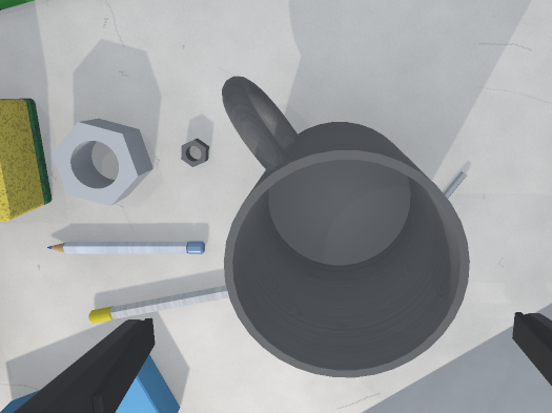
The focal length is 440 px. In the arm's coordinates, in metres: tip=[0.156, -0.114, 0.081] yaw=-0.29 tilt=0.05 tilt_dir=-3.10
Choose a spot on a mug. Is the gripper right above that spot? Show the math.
Mug: at (339, 245)
Where the gripper would land: (331, 218)
Offset right in the picture ~ 0.004 m
Offset up in the picture ~ -0.016 m
Picture right, in the arm's axes = (cos(yaw), sin(yaw)) = (cos(-0.29), sin(-0.29)) = (0.958, -0.286)
Picture up, in the arm's axes = (-sin(yaw), cos(yaw)) = (0.286, 0.958)
Move = offset right * picture right + offset up * picture up = 0.004 * (0.958, -0.286) + (-0.016) * (0.286, 0.958) = (-0.001, -0.016) m
New position = tip + move = (0.156, -0.114) + (-0.001, -0.016) = (0.155, -0.130) m
Distance to move = sqrt((-0.001)**2 + (-0.016)**2) = 0.016 m
Lined up (within 0.02 m)? 0.016 < 0.02, so yes
